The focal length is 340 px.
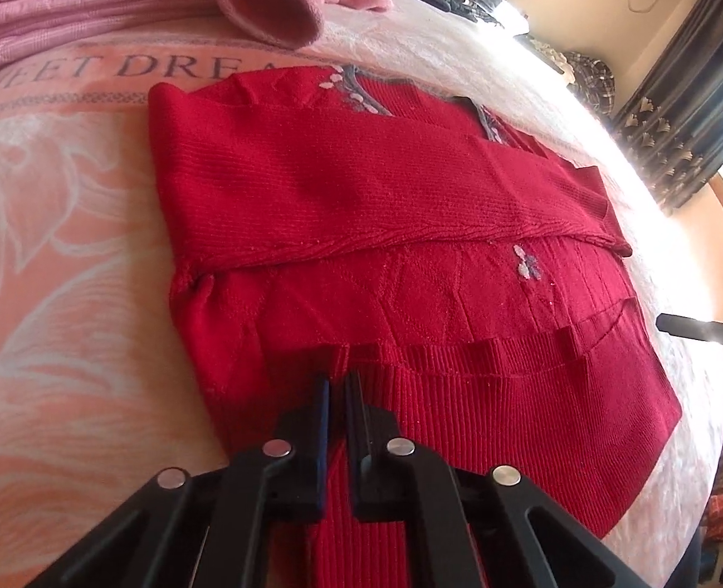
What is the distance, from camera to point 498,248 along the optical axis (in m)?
0.22

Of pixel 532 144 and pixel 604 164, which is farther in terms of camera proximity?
pixel 604 164

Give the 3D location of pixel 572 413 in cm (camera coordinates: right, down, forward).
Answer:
(13.2, 7.3, 17.3)

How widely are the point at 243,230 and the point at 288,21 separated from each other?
262 mm

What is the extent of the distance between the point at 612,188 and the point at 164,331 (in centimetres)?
67.7

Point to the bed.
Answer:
[30,247]

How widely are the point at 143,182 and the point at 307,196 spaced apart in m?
0.09

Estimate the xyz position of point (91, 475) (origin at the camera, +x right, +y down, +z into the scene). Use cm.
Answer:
(-9.7, 6.7, 8.2)

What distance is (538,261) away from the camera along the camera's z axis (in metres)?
0.23

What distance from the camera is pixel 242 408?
11.4 cm

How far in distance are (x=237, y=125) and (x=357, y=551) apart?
230 mm

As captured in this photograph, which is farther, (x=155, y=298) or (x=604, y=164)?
(x=604, y=164)

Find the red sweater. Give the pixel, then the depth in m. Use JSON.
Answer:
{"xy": [391, 226], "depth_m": 0.182}

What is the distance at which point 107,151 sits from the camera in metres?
0.15

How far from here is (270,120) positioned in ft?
0.64

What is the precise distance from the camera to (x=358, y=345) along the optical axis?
0.14 meters

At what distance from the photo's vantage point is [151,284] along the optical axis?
0.13 metres

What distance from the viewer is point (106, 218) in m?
0.13
